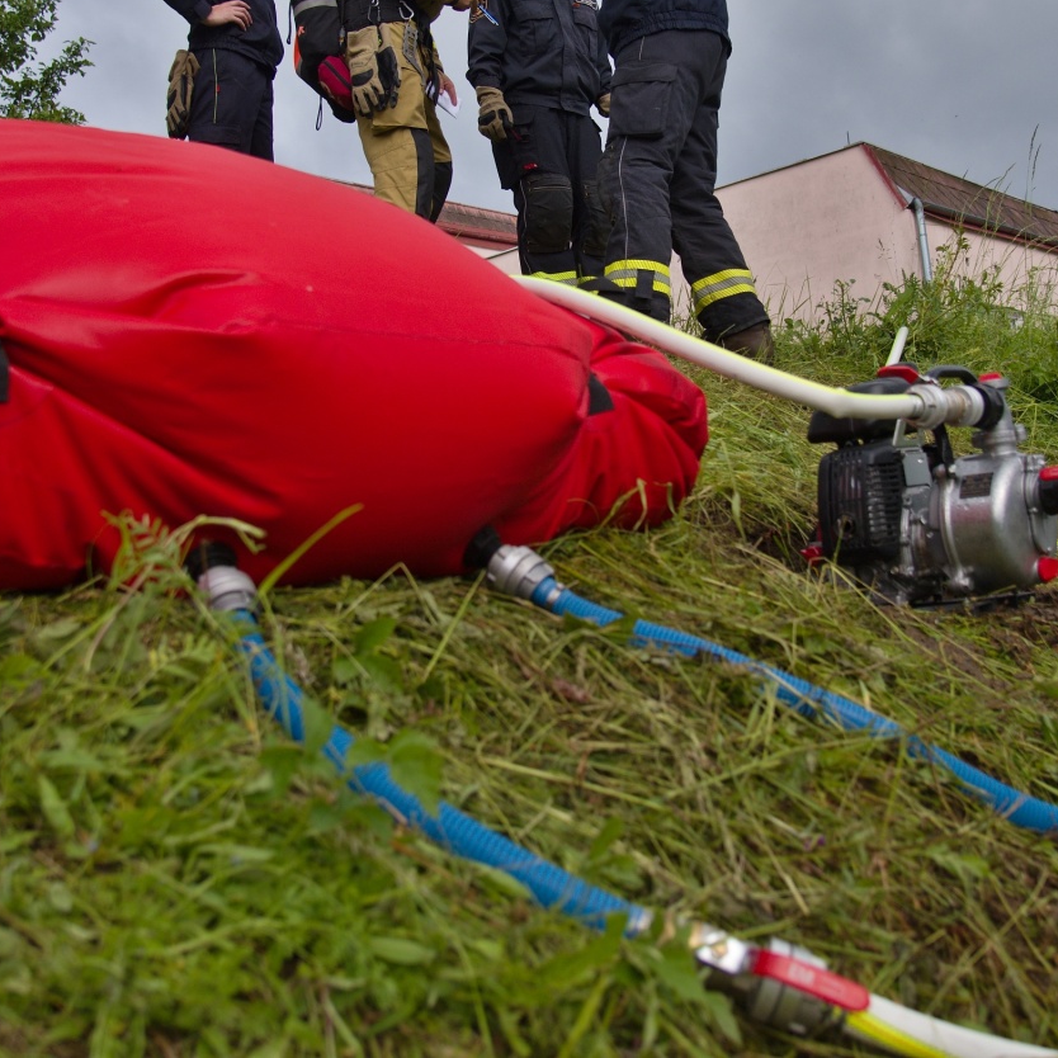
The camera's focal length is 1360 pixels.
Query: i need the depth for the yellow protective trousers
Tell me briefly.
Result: Estimated at 3.74 m.
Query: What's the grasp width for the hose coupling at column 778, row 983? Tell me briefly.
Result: Probably around 0.07 m.
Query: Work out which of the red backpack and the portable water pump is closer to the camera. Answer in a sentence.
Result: The portable water pump is closer to the camera.
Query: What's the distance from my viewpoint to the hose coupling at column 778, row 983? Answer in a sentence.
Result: Its depth is about 1.05 m.
